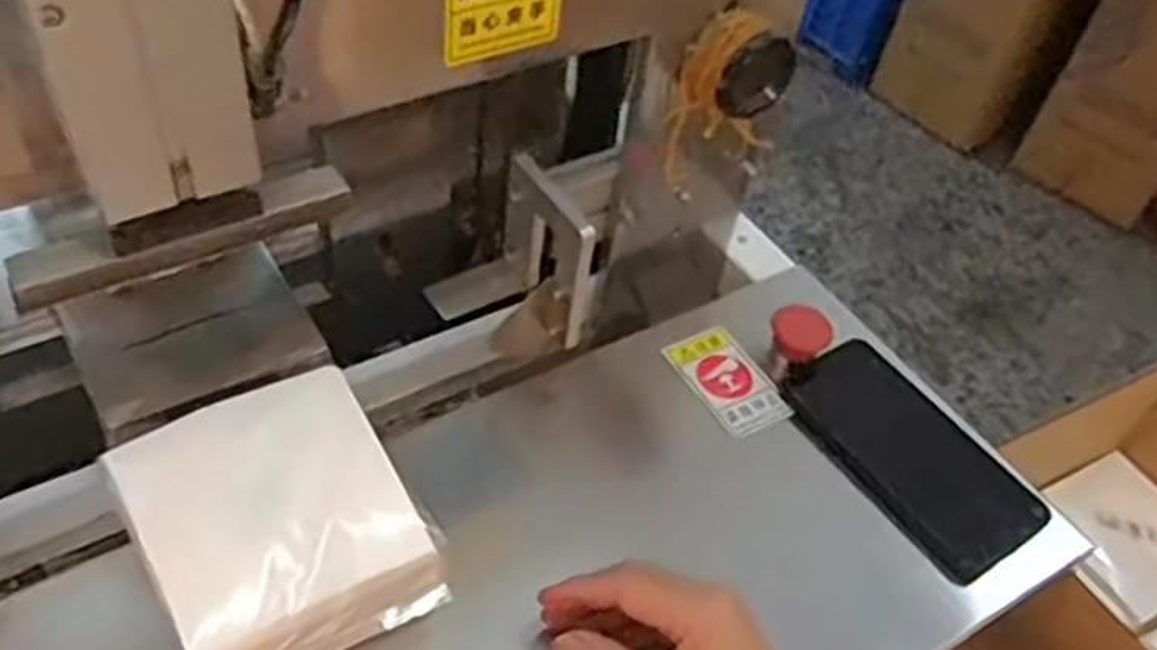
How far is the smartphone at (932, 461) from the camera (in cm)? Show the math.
Edge pixels: (814, 359), (1010, 555)
Real span across the line of sight ≈ 16.7 cm
Apparent span = √((1010 - 814)² + (555 - 359)²) = 277 px
Focal length ≈ 980 px
Distance from the camera = focal length × real span / apparent span = 980 × 16.7 / 277 = 59.1 cm
